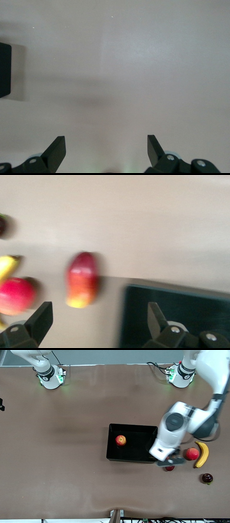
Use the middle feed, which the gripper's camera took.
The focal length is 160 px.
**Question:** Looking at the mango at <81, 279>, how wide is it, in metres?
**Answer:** 0.07 m

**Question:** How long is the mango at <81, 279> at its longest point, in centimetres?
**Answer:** 11 cm

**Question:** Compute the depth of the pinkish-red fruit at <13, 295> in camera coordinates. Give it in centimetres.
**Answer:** 34 cm

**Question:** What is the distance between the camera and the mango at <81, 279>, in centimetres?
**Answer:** 32 cm

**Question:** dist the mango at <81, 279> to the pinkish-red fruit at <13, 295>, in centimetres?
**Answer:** 15 cm

